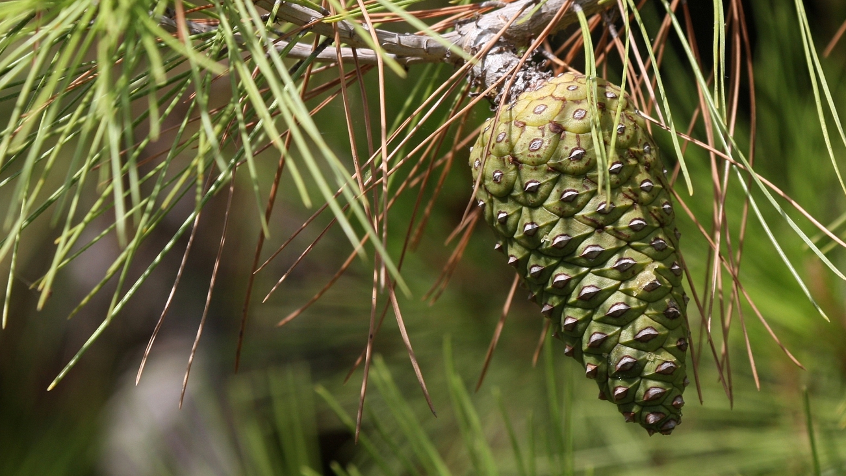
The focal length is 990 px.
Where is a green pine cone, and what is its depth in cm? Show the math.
Pixel: (593, 238)
Edge pixels: (533, 91), (668, 433)
Span in the image = √((668 - 533)² + (433 - 91)²) = 368 px
Real span ≈ 9.2 cm
Depth = focal length · real span / span in the image = 990 · 9.2 / 368 = 24.8 cm
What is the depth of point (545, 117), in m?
0.24
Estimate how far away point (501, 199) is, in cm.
25.4
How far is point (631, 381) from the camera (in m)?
0.25
